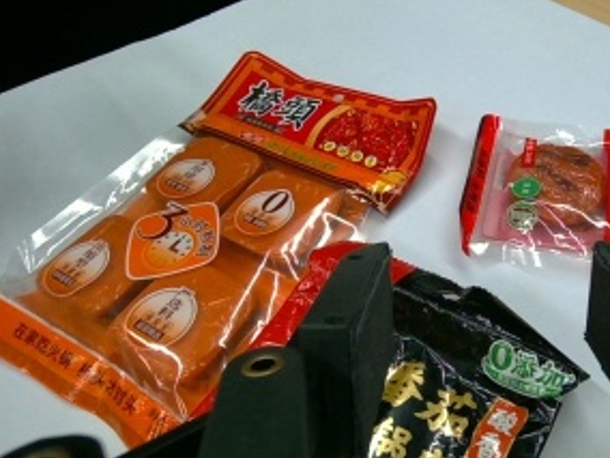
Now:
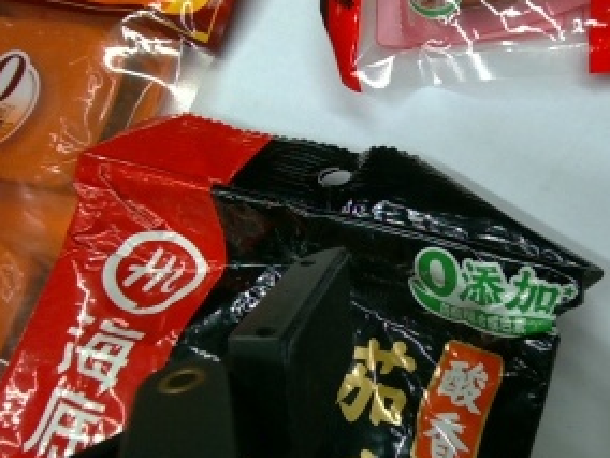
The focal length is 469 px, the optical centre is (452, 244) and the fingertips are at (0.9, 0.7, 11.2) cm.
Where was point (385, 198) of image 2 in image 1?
[480, 313]
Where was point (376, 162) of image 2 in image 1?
[474, 293]
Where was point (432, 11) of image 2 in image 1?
[517, 225]
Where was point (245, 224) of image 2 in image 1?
[399, 309]
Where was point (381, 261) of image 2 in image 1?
[469, 344]
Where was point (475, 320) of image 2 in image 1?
[516, 386]
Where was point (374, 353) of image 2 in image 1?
[451, 396]
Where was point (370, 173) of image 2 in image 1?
[470, 298]
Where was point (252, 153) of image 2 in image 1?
[406, 272]
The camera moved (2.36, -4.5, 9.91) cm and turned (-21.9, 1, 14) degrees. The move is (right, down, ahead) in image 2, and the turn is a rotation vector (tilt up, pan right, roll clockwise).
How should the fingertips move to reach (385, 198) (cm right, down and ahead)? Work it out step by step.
Same point in image 1: (480, 313)
Lens distortion: small
With the camera's turn undone = (480, 313) rotated by (21.9, -1, -14) degrees = (466, 125)
Disparity in x = 466 − 385 = 81 px
Pixels from centre = 466 − 452 = 14 px
Depth = (focal length × move right − pixels from centre × move ahead) / disparity = (469 × 2.36 − 14 × 9.91) / 81 = (1106.84 − 138.74) / 81 = 968.1 / 81 = 12.0 cm
Right of the camera = (x − centre x) × depth / focal length = (385 − 452) × 12.0 / 469 = -1.7 cm
Down from the camera = (y − centre y) × depth / focal length = (198 − 244) × 12.0 / 469 = -1.2 cm
Offset = (right, down, depth) − fingertips = (-1.7, -1.2, 12.0) − (0.9, 0.7, 11.2) = (-2.6, -1.9, 0.8) cm
Would closing now pinch that exact spot? maybe
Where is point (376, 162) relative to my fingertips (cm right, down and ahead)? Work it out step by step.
Same point in image 1: (474, 293)
Lens distortion: small
With the camera's turn undone = (474, 293) rotated by (21.9, -1, -14) degrees = (455, 106)
Disparity in x = 455 − 376 = 79 px
Pixels from centre = 455 − 452 = 3 px
Depth = (focal length × move right − pixels from centre × move ahead) / disparity = (469 × 2.36 − 3 × 9.91) / 79 = (1106.84 − 29.73) / 79 = 1077.11 / 79 = 13.6 cm
Right of the camera = (x − centre x) × depth / focal length = (376 − 452) × 13.6 / 469 = -2.2 cm
Down from the camera = (y − centre y) × depth / focal length = (162 − 244) × 13.6 / 469 = -2.4 cm
Offset = (right, down, depth) − fingertips = (-2.2, -2.4, 13.6) − (0.9, 0.7, 11.2) = (-3.1, -3.1, 2.4) cm
Would closing now pinch that exact spot? no
